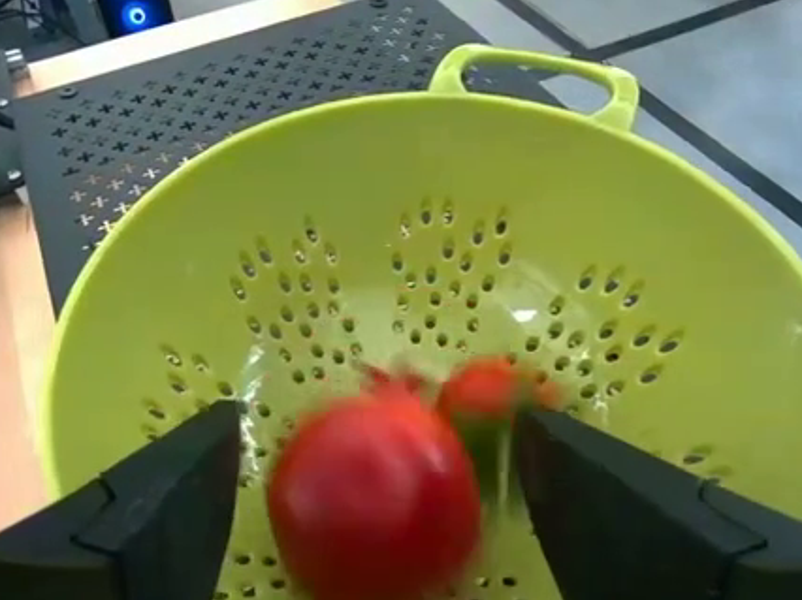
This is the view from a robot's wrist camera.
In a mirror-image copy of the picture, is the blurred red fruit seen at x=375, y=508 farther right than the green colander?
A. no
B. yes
B
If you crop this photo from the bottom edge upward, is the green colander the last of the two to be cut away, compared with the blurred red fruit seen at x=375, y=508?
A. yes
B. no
A
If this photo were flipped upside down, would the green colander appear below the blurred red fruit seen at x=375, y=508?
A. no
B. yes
B
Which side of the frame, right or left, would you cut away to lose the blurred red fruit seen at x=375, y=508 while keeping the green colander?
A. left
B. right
A
